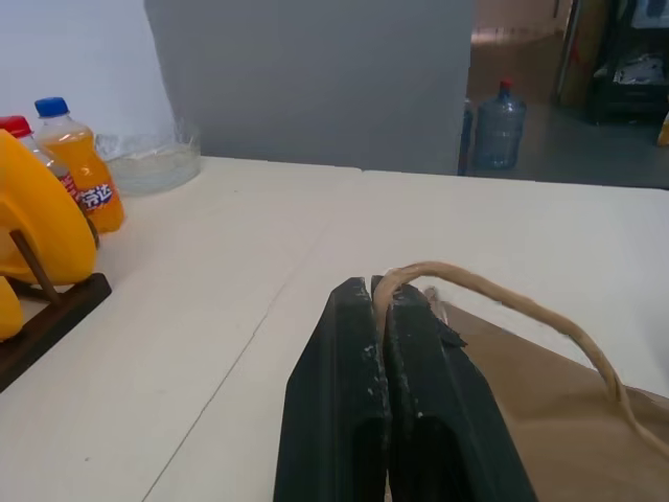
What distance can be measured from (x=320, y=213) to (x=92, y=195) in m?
0.257

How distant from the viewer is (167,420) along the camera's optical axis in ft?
0.896

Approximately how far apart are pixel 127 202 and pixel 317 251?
0.300 meters

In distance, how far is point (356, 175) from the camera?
1.944 feet

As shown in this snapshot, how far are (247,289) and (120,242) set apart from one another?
18.9 centimetres

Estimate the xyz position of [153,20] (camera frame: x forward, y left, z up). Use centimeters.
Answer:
(67.9, 30.2, 38.7)

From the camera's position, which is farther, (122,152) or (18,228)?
(122,152)

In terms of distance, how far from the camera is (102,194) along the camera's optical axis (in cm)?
46.6

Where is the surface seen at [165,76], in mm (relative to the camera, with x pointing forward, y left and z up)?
(728, 301, 313)

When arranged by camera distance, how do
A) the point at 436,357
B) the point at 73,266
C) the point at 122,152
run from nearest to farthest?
the point at 436,357 → the point at 73,266 → the point at 122,152

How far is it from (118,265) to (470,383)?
0.444m

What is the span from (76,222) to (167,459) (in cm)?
18.7

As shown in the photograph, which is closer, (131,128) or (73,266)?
(73,266)

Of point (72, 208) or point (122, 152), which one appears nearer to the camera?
point (72, 208)

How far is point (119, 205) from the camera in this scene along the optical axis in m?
0.499

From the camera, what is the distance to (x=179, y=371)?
30.8 cm

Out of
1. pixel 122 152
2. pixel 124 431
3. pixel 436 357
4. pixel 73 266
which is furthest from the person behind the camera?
pixel 122 152

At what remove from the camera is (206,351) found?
323 mm

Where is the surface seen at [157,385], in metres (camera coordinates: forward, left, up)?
(0.299, 0.129, -0.097)

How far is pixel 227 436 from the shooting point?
0.261 meters

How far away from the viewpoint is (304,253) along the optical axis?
1.421 ft

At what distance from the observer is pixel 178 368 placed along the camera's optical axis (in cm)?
31.1
